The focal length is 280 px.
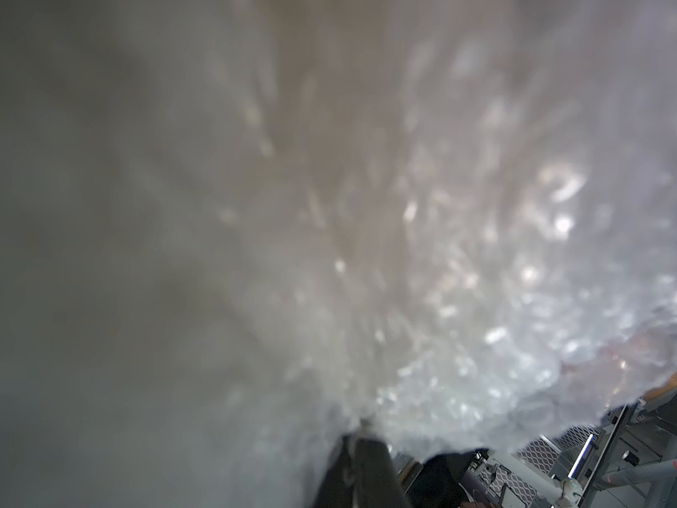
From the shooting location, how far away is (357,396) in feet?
0.246

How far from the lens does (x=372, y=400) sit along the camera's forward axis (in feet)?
0.241

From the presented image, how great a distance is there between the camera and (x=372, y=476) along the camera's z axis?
0.063 meters

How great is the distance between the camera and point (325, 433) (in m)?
0.076

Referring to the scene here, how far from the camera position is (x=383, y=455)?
0.226 ft
